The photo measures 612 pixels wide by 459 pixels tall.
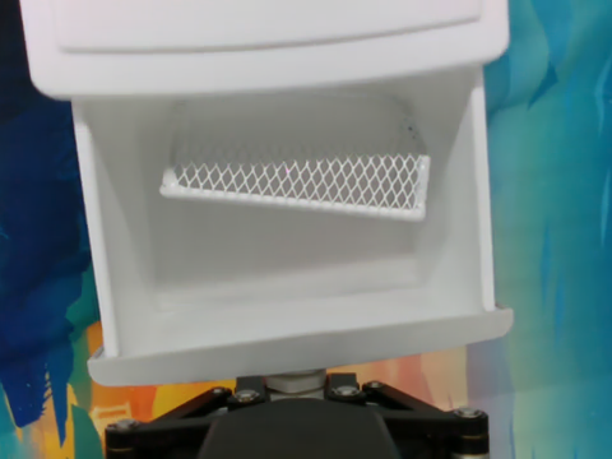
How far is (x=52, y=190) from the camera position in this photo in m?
0.377

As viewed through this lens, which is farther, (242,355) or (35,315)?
(35,315)

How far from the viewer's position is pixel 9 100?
37.1 centimetres

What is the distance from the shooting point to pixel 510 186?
16.03 inches

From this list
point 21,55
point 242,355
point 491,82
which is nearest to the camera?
point 242,355

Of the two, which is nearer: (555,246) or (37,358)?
(37,358)

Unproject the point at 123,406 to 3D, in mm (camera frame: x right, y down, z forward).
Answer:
(-126, 122, 396)

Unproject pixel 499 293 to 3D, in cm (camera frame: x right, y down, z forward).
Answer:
(13.9, 4.6, 41.7)

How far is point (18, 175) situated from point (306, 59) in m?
0.261

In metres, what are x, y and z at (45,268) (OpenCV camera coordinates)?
(-0.173, 0.026, 0.381)

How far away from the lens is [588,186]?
0.415 metres

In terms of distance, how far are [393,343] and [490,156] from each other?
24.3 cm

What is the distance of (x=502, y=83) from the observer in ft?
1.308

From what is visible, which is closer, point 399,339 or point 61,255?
point 399,339

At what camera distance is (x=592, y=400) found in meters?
0.435

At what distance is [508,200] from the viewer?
408mm

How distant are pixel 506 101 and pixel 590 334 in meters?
0.183

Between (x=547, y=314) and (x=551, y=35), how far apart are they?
196 mm

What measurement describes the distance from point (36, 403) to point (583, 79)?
1.432 feet

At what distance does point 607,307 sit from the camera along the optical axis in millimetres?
427

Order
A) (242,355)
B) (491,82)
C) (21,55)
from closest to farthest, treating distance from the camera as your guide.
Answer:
(242,355) → (21,55) → (491,82)

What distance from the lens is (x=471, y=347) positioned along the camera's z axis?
41.9 cm

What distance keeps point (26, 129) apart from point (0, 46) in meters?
0.054
